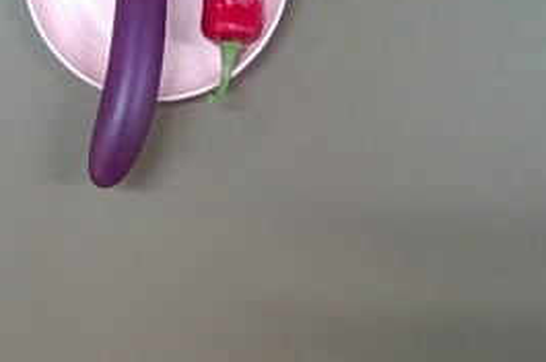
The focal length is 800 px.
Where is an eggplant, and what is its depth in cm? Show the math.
Position in the image: (128, 101)
Edges: (114, 14), (165, 21)
Span in the image = sqrt((165 - 114)^2 + (21 - 14)^2) = 51 px
Physical span: about 3.6 cm
Distance = focal length * physical span / span in the image = 800 * 3.6 / 51 = 56.5 cm
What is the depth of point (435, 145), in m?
0.621
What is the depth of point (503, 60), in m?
0.610
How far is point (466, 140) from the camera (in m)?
0.620
